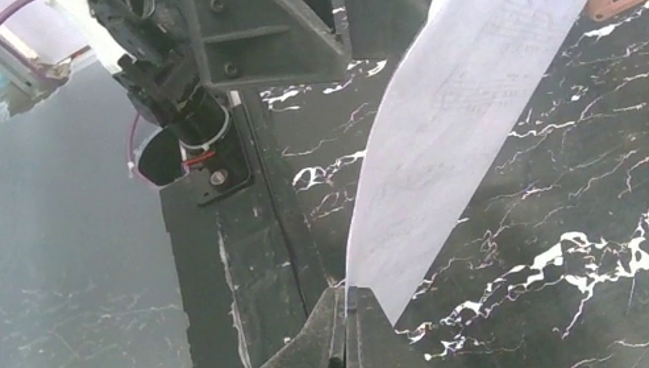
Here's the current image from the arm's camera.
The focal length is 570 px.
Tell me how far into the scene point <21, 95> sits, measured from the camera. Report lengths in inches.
35.8 inches
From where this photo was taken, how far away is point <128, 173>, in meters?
0.716 meters
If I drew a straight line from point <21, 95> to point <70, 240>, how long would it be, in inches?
13.4 inches
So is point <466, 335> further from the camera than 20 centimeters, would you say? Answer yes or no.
yes
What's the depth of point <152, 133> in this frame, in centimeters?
73.9 centimeters
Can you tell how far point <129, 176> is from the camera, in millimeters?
710 millimeters
